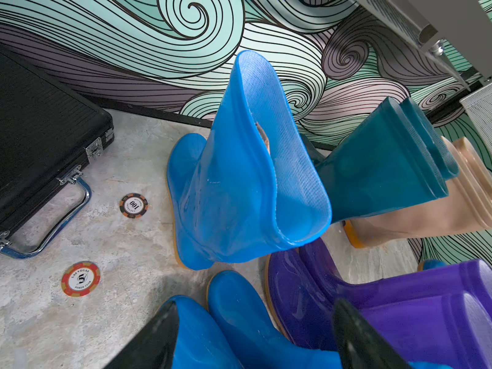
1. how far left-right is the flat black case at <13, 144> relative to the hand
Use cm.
Left 29.4 cm
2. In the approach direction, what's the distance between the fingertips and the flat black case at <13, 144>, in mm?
Approx. 184 mm
